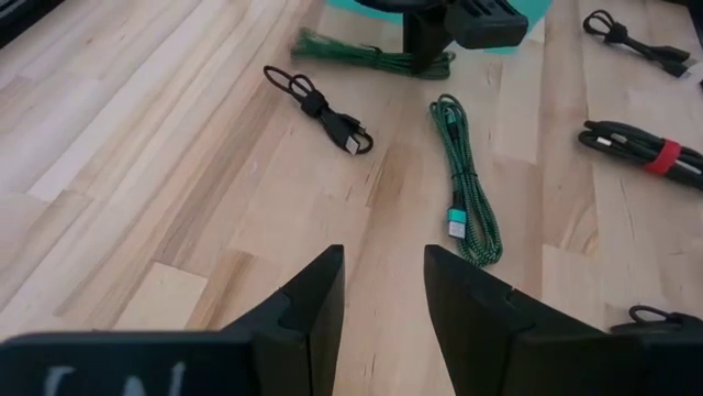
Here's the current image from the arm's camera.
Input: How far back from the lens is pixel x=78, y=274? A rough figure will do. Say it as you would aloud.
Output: Two hundred forty-two millimetres.
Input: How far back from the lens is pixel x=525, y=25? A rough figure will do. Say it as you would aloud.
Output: Two hundred sixty-one millimetres.
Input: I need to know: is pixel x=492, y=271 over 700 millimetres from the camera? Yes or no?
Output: No.
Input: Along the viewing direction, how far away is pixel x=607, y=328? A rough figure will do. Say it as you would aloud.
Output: Two hundred fifty-two millimetres.
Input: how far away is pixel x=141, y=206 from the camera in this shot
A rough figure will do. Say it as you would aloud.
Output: Two hundred seventy-one millimetres.
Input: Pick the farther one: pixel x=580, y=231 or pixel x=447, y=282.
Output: Pixel x=580, y=231.
